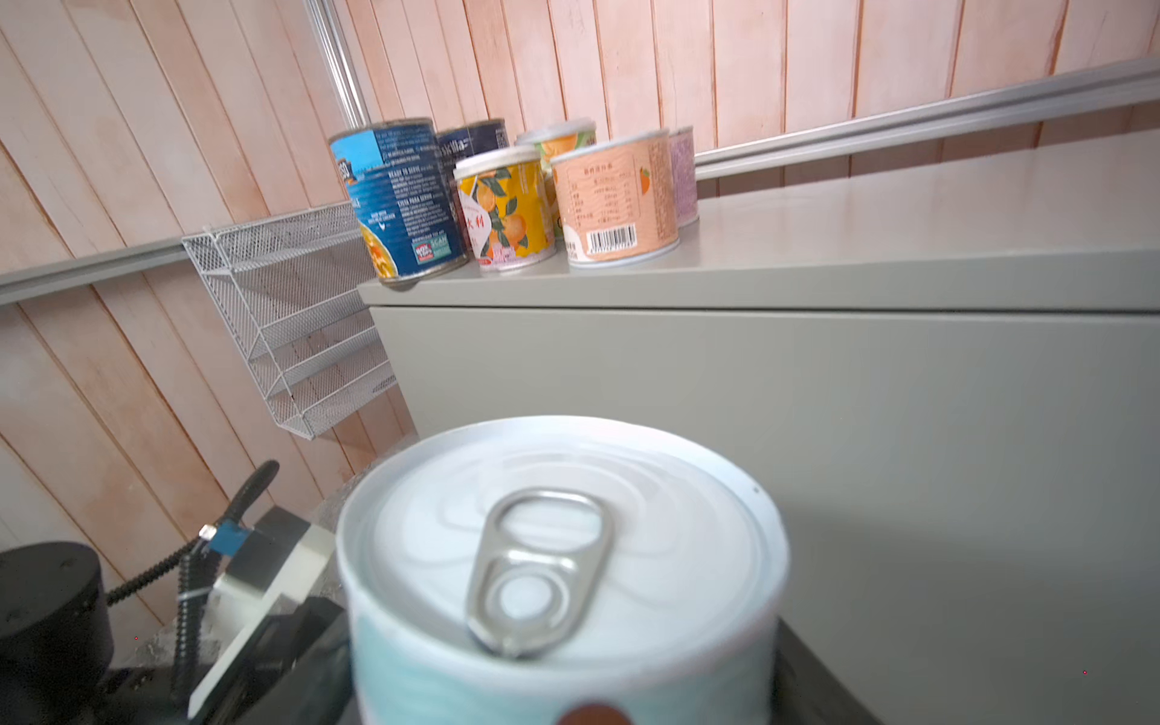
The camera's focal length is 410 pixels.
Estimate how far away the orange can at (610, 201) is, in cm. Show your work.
Physical size: about 6.7 cm
Edge pixels: (560, 210), (673, 191)
Apparent size = sqrt((673 - 560)^2 + (210 - 191)^2) = 115 px
Depth = focal length * physical size / apparent size = 410 * 6.7 / 115 = 23.9 cm
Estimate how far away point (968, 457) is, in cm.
17.1
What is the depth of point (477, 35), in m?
0.61
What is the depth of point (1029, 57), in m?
0.36
